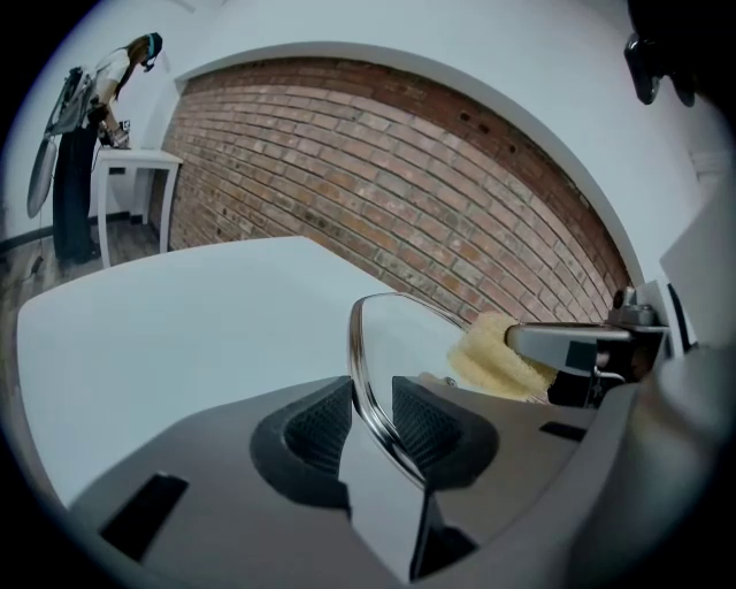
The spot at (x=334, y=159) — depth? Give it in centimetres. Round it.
Approximately 52 cm.
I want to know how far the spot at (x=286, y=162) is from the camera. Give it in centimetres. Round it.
About 55 cm.
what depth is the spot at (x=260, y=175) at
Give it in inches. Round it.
The camera is 23 in from the spot at (x=260, y=175).
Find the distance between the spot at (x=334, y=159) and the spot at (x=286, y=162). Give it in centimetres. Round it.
About 20 cm.
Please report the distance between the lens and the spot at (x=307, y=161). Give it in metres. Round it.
Roughly 0.53 m.
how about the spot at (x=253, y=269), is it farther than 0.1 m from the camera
yes
